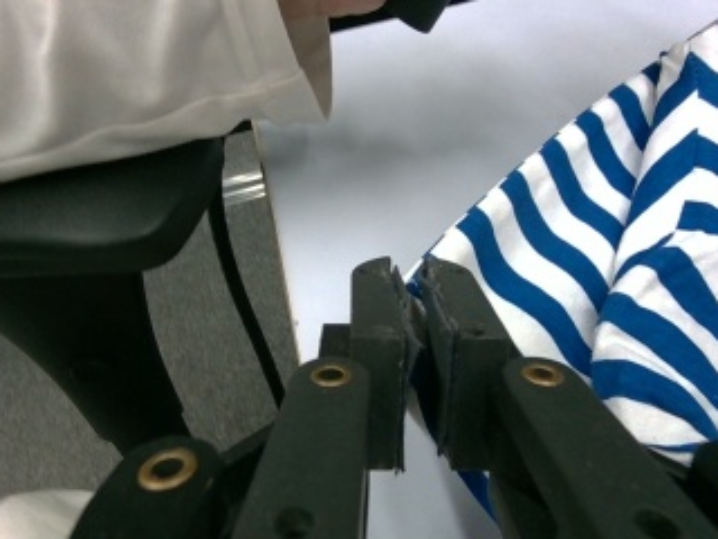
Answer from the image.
Between the striped cloth near (701, 225) and the point at (344, 79), the one lying at greater depth is the point at (344, 79).
The point at (189, 144) is at a depth of 20.6 centimetres.
Comparing the point at (476, 358) and the point at (88, 218), the smaller distance from the camera belongs to the point at (476, 358).
In camera coordinates, the point at (512, 272) has a depth of 16.1 centimetres.
By my estimate, the point at (66, 434) is 91.7 centimetres from the camera.
The segment joining the point at (66, 434) and the striped cloth near (701, 225) has a length of 105.6 centimetres.
